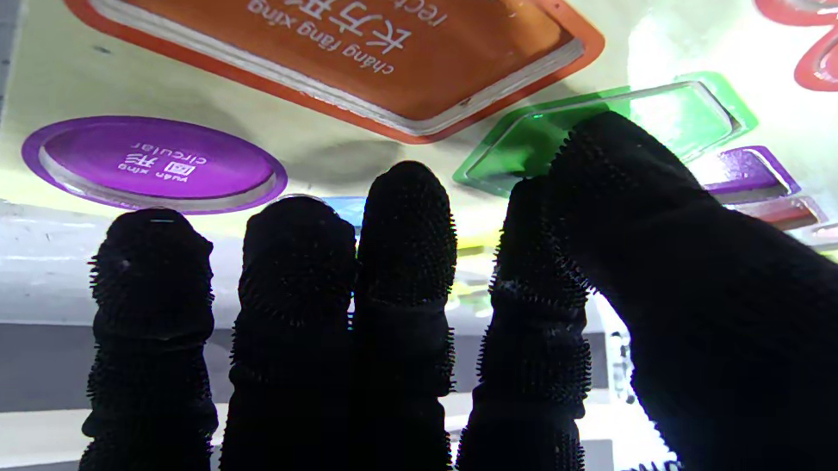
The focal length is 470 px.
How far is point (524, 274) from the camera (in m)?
0.107
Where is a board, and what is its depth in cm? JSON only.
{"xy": [83, 67], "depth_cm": 6.5}
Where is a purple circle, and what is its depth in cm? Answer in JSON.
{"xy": [156, 167], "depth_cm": 9.7}
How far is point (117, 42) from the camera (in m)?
0.060
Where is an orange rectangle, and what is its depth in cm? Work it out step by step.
Pixel: (333, 32)
Edges: (104, 32), (597, 32)
Size in the image = 597 − 104 = 493 px
True size ≈ 6.4 cm
Distance = focal length × true size ÷ size in the image = 470 × 6.4 ÷ 493 = 6.1 cm
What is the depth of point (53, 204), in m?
0.116
